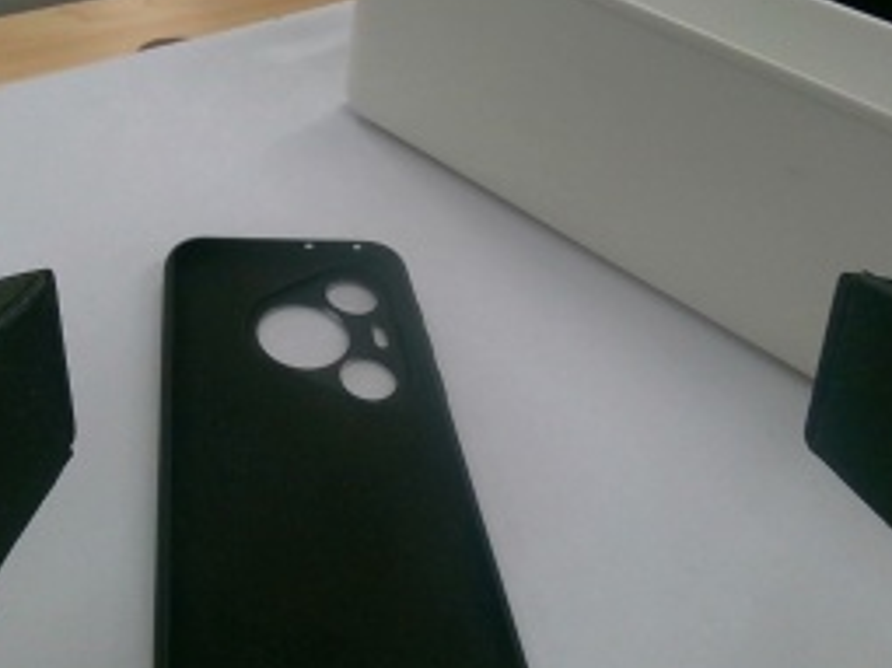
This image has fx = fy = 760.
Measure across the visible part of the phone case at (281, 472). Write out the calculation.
Actual size ≈ 7.9 cm
Opposite edges: (162, 472), (463, 472)
Apparent size = 463 - 162 = 301 px
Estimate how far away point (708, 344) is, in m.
0.270
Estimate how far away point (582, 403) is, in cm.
23.8
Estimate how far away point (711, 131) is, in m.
0.243
